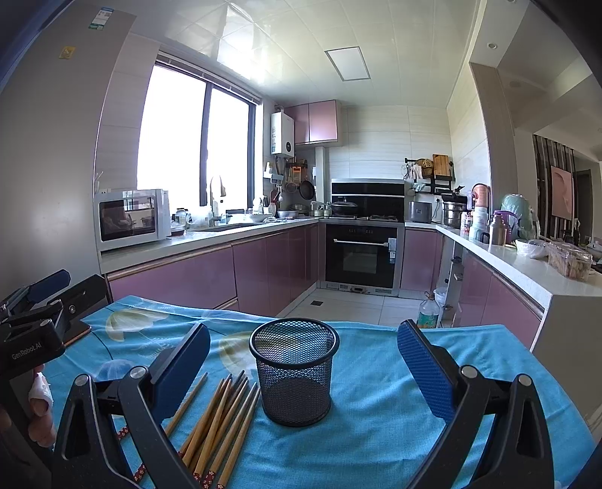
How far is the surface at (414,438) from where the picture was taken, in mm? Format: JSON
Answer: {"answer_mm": 168}
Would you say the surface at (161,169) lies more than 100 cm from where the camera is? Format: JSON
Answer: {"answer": true}
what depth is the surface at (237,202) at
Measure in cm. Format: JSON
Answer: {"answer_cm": 240.5}
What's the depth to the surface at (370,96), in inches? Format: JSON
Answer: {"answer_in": 85.6}
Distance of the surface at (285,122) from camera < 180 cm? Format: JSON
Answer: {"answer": false}
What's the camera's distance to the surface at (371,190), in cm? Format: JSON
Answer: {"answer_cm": 263.4}
